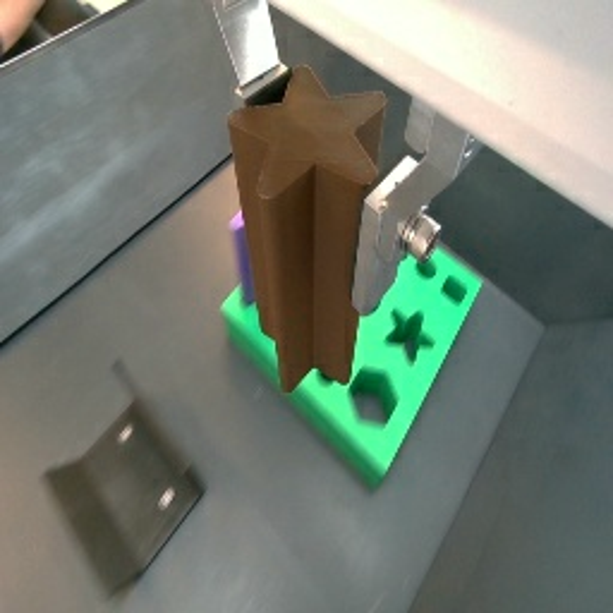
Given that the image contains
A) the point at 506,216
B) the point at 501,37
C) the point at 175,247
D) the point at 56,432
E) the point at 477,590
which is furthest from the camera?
the point at 175,247

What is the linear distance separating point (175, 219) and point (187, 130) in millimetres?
111

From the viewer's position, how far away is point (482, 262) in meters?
0.524

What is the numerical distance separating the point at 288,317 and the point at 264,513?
0.990 feet

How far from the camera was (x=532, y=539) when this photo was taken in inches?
13.04

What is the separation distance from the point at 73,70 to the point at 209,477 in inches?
17.54

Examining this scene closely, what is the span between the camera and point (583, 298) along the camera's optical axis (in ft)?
1.483

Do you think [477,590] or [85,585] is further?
[85,585]

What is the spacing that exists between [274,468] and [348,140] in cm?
34.6

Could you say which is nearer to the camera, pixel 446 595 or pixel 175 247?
pixel 446 595

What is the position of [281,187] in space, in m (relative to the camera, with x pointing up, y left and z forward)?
(0.025, 0.005, 0.107)

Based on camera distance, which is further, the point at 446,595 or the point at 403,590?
the point at 403,590

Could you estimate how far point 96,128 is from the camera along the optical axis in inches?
20.44

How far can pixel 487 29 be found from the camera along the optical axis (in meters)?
0.065

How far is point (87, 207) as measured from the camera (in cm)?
51.4

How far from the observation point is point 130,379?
455 mm

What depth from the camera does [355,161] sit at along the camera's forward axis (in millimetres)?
111

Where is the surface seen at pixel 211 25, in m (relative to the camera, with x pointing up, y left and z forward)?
(0.344, 0.143, 0.603)

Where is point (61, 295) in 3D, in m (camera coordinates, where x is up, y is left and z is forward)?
(0.011, 0.322, 0.500)

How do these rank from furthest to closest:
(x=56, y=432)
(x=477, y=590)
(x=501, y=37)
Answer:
(x=56, y=432) > (x=477, y=590) > (x=501, y=37)

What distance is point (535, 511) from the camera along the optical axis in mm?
347

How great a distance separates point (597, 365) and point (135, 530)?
0.511 m

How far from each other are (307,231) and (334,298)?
0.080ft
